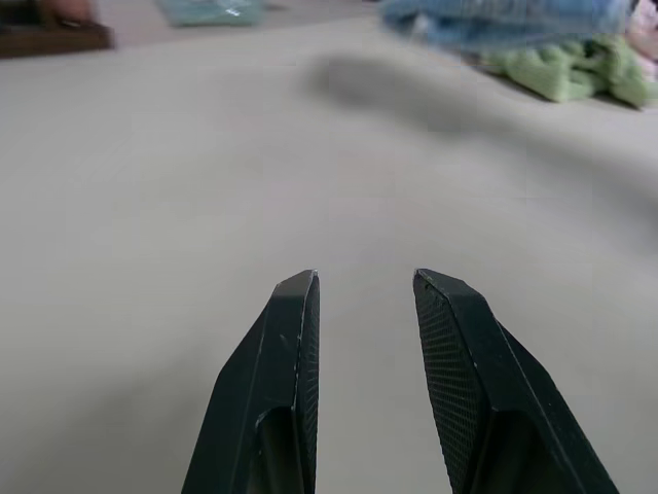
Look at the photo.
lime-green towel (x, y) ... 565,72
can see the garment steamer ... False
